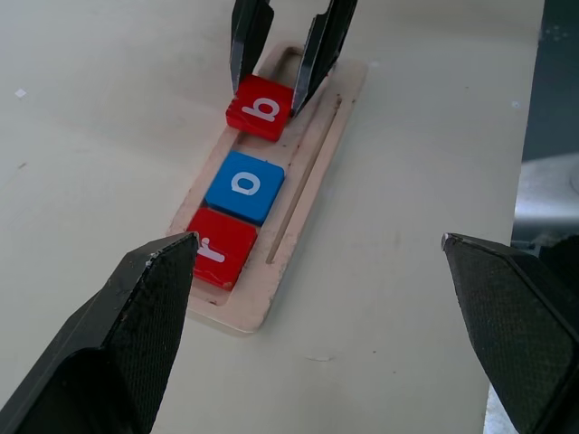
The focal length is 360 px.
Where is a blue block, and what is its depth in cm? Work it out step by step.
Location: (244, 189)
Edge pixels: (216, 175), (274, 198)
Span in pixels = √((274 - 216)² + (198 - 175)²) = 62 px
Physical span ≈ 3.1 cm
Depth = focal length × physical span / span in pixels = 360 × 3.1 / 62 = 18.0 cm
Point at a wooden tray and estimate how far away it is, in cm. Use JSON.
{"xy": [304, 149], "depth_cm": 19.1}
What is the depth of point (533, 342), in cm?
6.5
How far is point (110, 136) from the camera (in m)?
0.194
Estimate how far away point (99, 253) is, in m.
0.168
